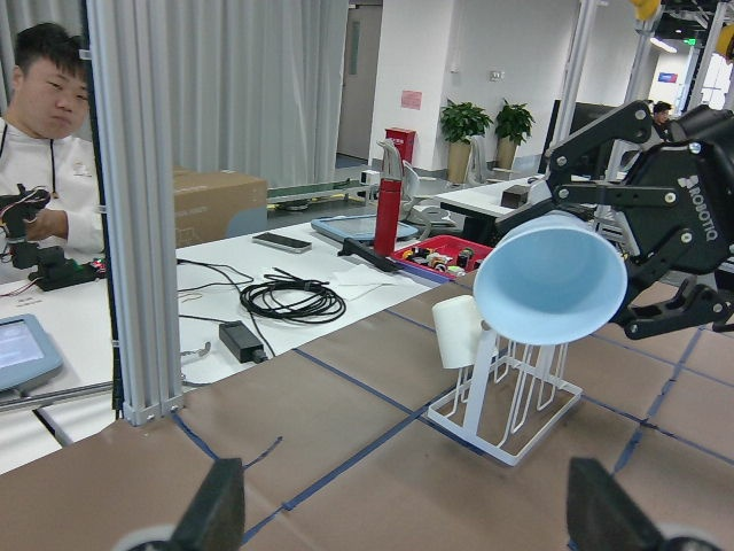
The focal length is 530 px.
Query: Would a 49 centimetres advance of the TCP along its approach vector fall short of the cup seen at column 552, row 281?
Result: No.
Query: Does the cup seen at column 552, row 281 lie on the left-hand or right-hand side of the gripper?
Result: Right.
